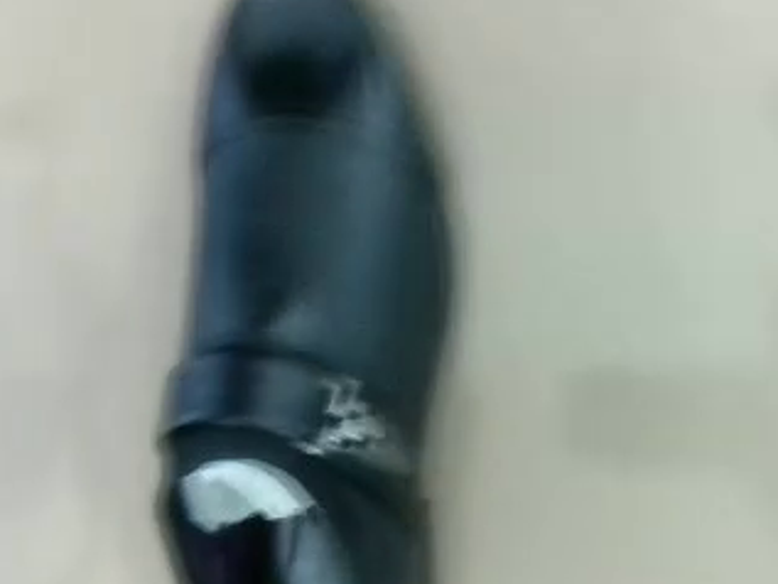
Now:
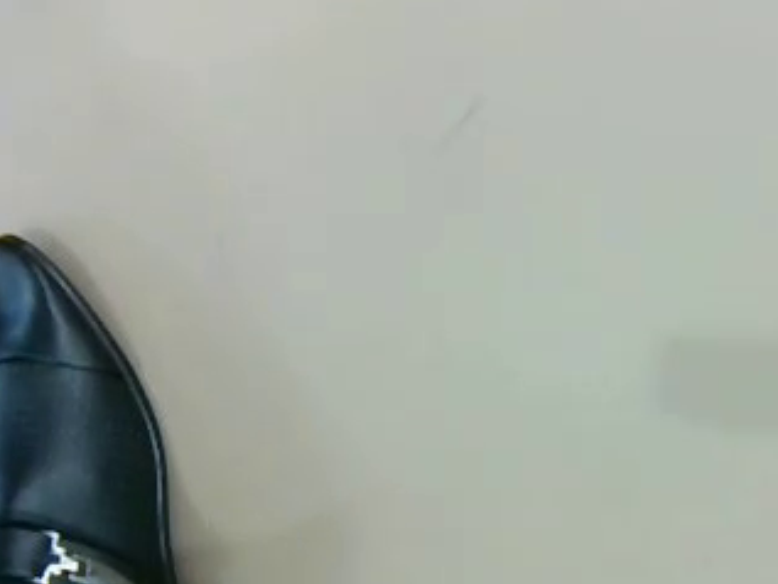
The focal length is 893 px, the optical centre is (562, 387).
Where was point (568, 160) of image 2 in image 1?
out of view
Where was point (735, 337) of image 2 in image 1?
out of view
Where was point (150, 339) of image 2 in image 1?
[472, 158]
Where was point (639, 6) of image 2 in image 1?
out of view
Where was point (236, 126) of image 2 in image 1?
out of view
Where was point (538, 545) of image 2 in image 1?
out of view
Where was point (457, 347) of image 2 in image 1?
out of view
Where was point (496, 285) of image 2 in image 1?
out of view
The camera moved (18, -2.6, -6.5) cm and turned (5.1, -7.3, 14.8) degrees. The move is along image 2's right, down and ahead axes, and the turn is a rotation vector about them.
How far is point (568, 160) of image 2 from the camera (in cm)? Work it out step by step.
Match in image 1: out of view, so can't triangulate
Estimated depth ≈ 32.8 cm
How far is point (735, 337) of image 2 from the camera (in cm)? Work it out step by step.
Match in image 1: out of view, so can't triangulate
Estimated depth ≈ 32.7 cm
